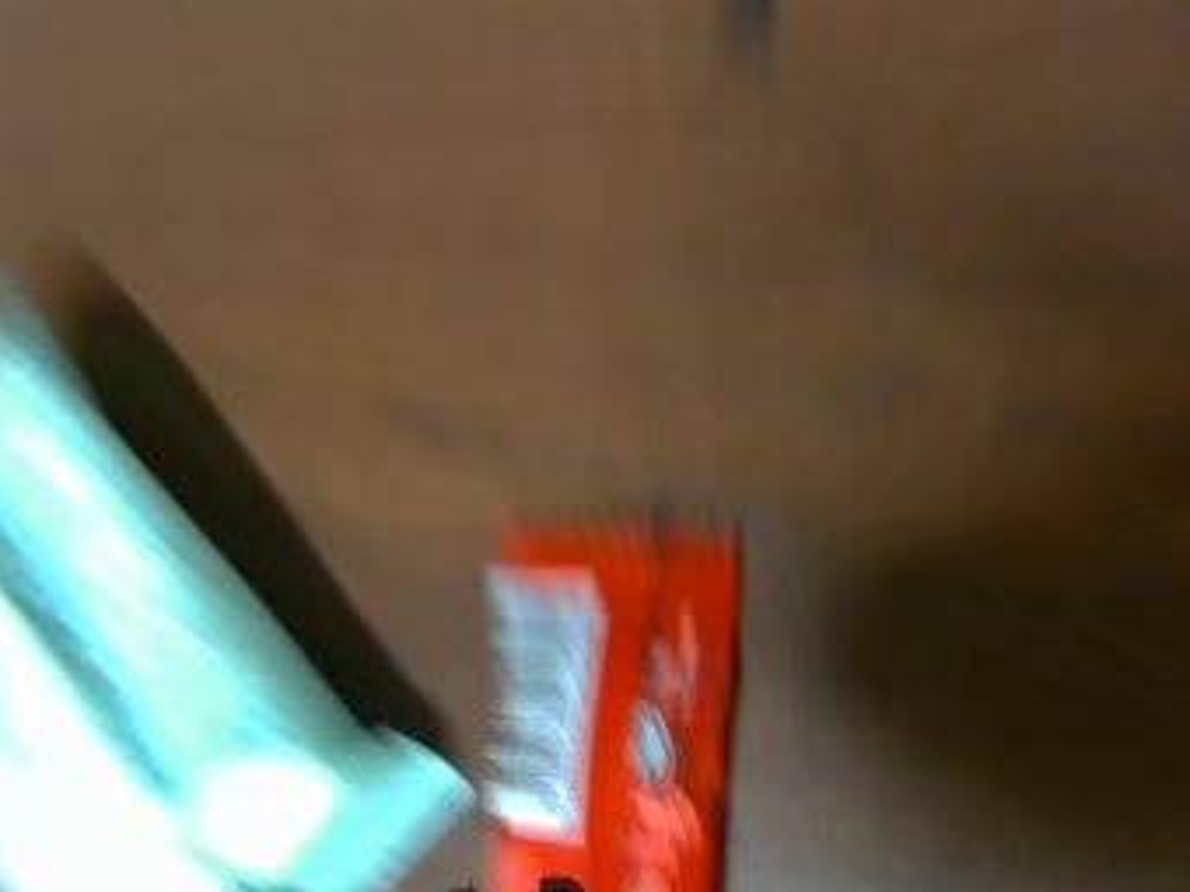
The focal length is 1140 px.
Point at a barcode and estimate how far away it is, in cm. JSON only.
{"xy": [551, 620], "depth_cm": 16.9}
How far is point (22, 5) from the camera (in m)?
0.24
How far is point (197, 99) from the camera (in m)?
0.21
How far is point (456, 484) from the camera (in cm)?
18.0
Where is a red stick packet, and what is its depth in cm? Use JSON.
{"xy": [614, 596], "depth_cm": 16.5}
